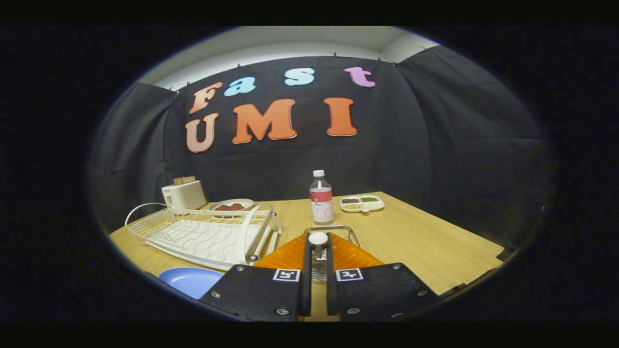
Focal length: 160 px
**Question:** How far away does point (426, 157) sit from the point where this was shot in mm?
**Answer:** 738

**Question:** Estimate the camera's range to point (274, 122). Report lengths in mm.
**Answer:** 714

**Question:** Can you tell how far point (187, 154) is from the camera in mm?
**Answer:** 724

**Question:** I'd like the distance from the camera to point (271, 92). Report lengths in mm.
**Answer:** 705

